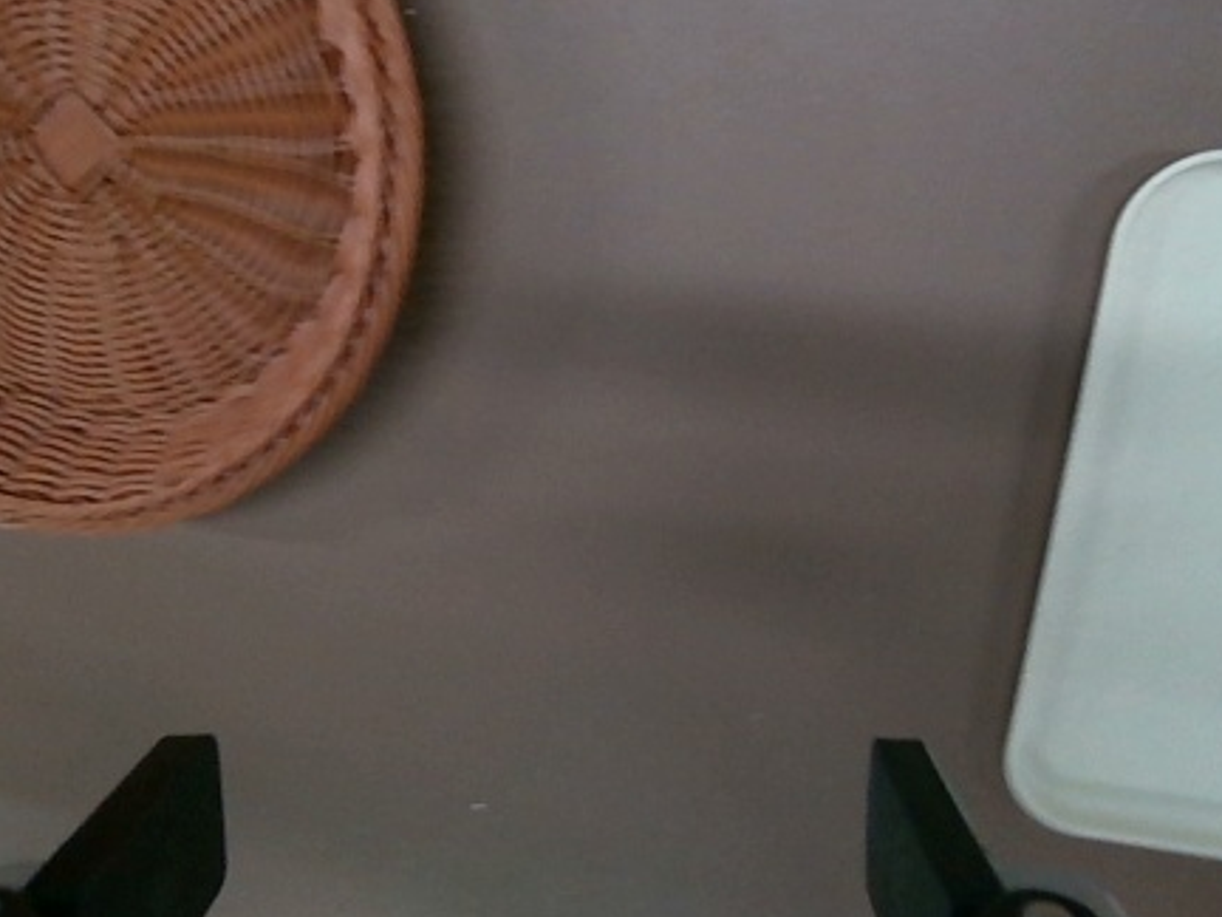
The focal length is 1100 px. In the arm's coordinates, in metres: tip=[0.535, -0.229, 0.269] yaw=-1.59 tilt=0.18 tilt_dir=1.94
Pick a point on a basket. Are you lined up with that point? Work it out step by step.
Basket: pixel (72, 103)
Going straight down, the gripper lands at: (715, 376)
Offset right in the picture ≈ -0.245 m
Offset up in the picture ≈ 0.104 m
Picture right, in the arm's axes = (cos(yaw), sin(yaw)) = (cos(-1.59), sin(-1.59)) = (-0.019, -1.000)
Picture up, in the arm's axes = (-sin(yaw), cos(yaw)) = (1.000, -0.019)
Move = offset right × picture right + offset up × picture up = -0.245 × (-0.019, -1.000) + 0.104 × (1.000, -0.019) = (0.109, 0.243) m
New position = tip + move = (0.535, -0.229) + (0.109, 0.243) = (0.644, 0.014) m
Distance to move = √(0.109² + 0.243²) = 0.266 m
Lined up (within 0.02 m)? 0.266 ≥ 0.02, so no
